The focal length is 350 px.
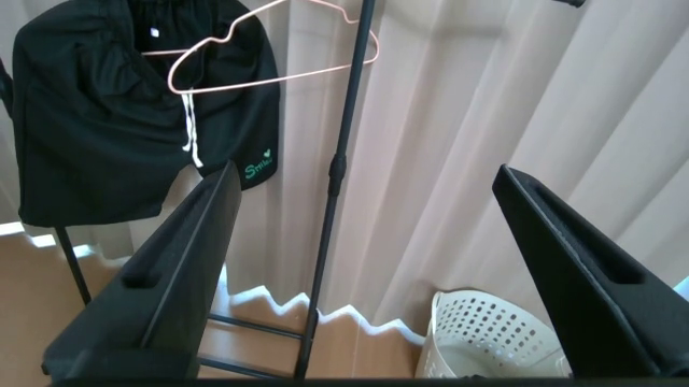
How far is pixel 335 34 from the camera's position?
0.73 m

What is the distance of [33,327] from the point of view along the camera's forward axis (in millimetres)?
1160

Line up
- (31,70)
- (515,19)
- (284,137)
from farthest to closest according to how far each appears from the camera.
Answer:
(284,137)
(515,19)
(31,70)

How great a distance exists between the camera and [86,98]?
21.36 inches

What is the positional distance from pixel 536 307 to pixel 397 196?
0.68m

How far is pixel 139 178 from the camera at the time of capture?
0.68m

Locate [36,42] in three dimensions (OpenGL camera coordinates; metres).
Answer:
(-0.439, 0.222, -0.484)

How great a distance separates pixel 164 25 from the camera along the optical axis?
0.62m

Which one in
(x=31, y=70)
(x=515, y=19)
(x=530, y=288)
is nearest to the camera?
(x=31, y=70)

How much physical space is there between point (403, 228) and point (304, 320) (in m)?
0.61

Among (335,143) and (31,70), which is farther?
(335,143)

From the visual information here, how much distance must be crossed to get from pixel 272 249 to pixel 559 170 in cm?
89.3

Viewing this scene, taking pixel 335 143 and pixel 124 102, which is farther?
pixel 335 143

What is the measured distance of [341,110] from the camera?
836 millimetres

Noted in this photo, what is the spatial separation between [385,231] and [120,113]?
0.76m

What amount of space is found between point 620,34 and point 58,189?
1.09 metres

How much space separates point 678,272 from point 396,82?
99.3 cm

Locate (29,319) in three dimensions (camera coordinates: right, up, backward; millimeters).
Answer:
(-1085, -429, -1177)

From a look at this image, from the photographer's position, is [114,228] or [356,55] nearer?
[356,55]

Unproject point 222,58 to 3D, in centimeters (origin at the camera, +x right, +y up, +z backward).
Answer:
(-23.8, 27.4, -67.8)

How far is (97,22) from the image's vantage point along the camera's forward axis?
49.9 centimetres

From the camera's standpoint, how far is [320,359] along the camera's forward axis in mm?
1239

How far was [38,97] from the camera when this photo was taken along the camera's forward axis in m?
0.52
